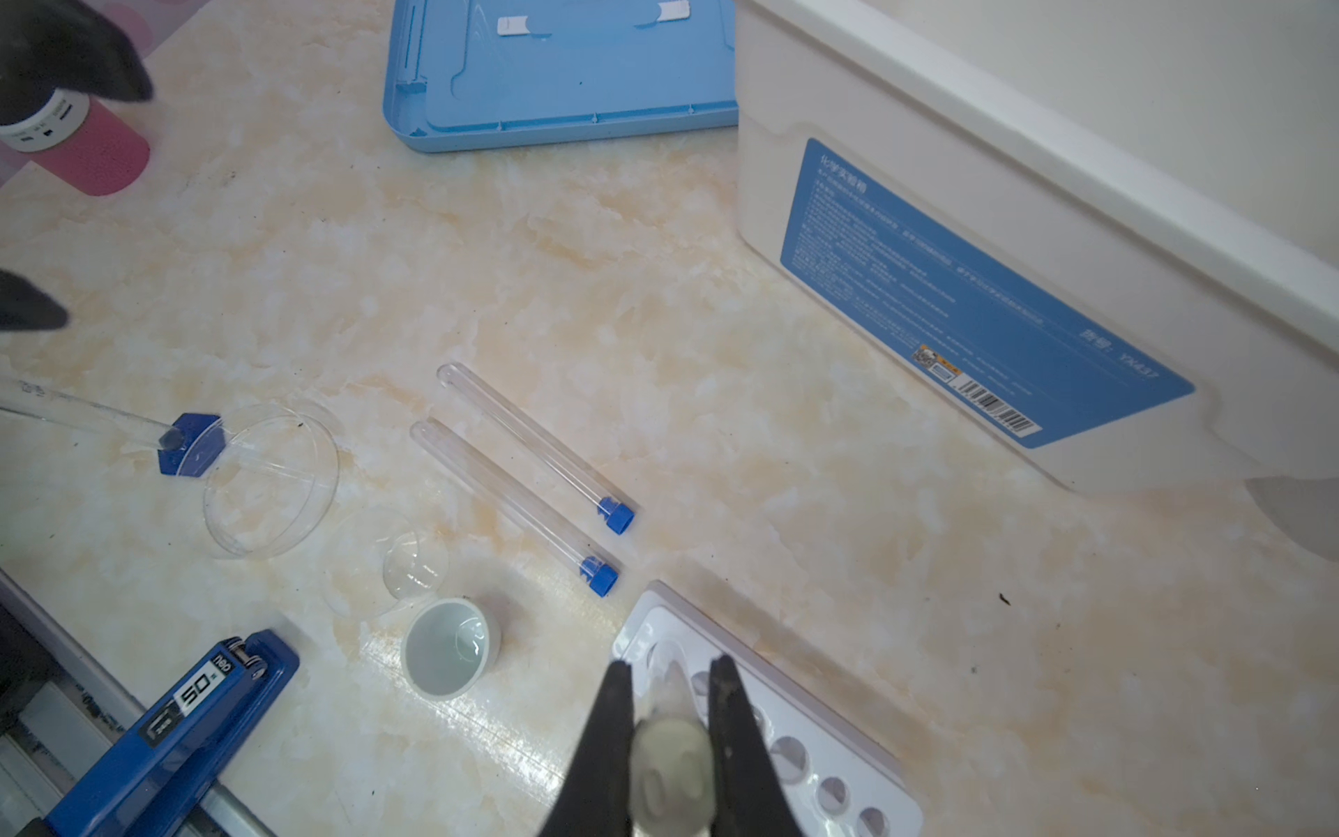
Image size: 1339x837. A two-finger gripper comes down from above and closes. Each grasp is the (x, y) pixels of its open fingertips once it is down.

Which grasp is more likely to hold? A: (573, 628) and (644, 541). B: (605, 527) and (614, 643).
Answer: A

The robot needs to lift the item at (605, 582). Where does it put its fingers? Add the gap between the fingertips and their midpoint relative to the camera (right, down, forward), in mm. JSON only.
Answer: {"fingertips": [[566, 543], [634, 607]], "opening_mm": 53, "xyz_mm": [-39, 85, 275]}

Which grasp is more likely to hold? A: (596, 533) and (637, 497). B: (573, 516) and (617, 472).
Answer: A

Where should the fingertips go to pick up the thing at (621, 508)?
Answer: [[596, 539], [637, 490]]

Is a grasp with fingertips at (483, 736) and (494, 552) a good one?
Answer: Yes

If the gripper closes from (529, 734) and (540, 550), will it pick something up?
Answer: No

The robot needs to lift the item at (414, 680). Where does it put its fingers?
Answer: [[462, 576], [477, 710]]

